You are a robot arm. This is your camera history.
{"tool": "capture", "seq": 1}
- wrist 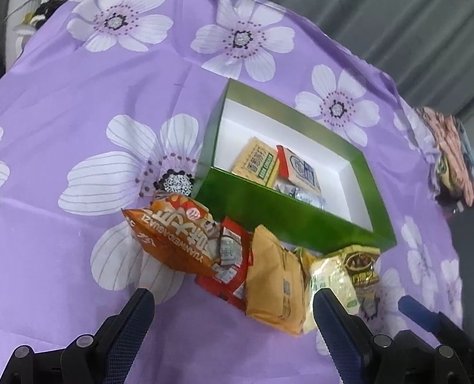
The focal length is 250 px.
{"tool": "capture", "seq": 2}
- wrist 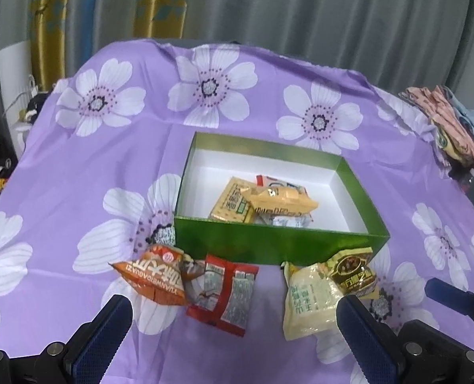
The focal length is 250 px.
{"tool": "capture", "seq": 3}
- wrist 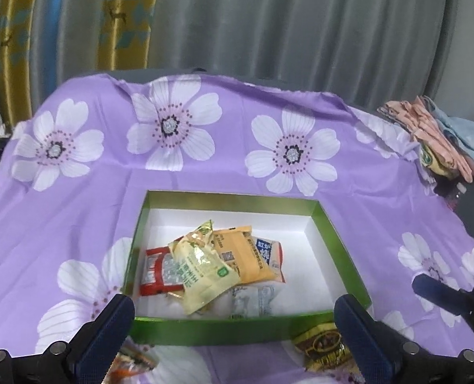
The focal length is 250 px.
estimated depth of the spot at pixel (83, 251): 30.0 centimetres
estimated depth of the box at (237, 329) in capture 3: 20.9 centimetres
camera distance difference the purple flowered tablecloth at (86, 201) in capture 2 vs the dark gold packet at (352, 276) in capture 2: 6.7 centimetres
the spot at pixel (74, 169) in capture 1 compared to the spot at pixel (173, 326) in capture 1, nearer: the spot at pixel (173, 326) in capture 1
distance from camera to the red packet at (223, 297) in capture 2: 23.1 centimetres
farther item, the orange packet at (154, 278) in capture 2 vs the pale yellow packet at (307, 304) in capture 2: the pale yellow packet
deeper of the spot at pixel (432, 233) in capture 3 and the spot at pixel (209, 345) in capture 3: the spot at pixel (432, 233) in capture 3
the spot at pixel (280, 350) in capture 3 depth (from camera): 23.7 centimetres
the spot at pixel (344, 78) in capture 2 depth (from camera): 56.0 centimetres
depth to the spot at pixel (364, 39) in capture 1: 82.4 centimetres
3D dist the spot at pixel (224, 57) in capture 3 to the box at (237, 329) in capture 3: 93.9 centimetres
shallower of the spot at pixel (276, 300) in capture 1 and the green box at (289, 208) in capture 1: the spot at pixel (276, 300) in capture 1
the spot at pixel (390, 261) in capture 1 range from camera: 37.7 centimetres
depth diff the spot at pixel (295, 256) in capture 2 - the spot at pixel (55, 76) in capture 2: -51.3 centimetres
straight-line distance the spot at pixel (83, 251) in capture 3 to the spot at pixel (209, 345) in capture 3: 22.6 centimetres
